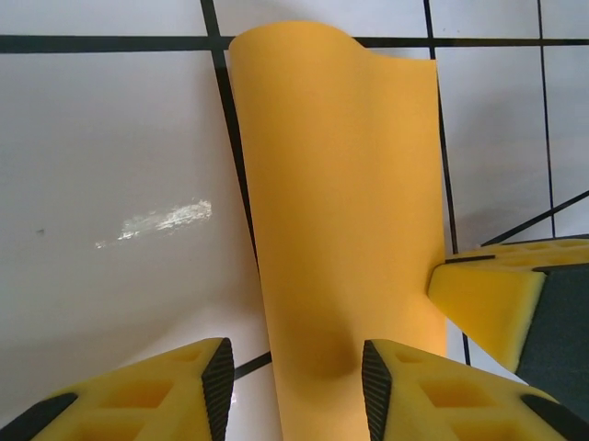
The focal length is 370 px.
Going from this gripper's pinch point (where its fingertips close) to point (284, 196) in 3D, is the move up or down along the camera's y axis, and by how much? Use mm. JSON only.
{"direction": "up", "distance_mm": 42}

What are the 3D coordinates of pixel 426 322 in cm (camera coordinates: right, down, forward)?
(5.6, 4.2, 15.1)

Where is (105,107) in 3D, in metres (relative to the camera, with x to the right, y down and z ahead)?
(-0.048, -0.030, 0.092)

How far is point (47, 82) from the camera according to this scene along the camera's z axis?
8.5cm

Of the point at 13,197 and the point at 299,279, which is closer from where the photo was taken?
the point at 13,197

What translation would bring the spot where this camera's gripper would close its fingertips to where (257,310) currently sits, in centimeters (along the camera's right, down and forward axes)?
(-1.3, -0.6, 2.4)

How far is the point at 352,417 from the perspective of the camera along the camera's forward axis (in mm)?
114

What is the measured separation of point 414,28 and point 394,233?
87mm

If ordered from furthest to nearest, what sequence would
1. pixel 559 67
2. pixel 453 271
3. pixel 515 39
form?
pixel 559 67, pixel 515 39, pixel 453 271

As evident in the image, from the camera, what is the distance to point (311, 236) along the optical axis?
0.105 meters

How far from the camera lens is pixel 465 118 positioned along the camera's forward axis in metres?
0.172

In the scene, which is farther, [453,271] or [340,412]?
[453,271]

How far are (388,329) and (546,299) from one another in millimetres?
50

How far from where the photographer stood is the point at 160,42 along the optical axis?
0.098 metres

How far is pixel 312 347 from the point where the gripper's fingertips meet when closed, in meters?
0.015

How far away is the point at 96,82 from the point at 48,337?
0.211ft

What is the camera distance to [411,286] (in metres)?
0.145

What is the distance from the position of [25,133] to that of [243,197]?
0.187 feet

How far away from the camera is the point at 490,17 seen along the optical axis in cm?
17.9

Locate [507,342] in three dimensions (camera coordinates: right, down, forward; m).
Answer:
(0.069, 0.039, 0.117)

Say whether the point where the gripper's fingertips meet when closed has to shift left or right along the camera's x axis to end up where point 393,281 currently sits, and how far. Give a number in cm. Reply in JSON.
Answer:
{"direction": "right", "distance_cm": 3.6}

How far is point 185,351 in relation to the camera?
81 mm

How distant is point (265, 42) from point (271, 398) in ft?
0.363

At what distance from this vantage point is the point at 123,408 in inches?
2.53

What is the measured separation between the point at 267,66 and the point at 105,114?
44 mm

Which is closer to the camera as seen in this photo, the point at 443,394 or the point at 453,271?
the point at 443,394

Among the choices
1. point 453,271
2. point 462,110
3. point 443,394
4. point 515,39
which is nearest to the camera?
point 443,394
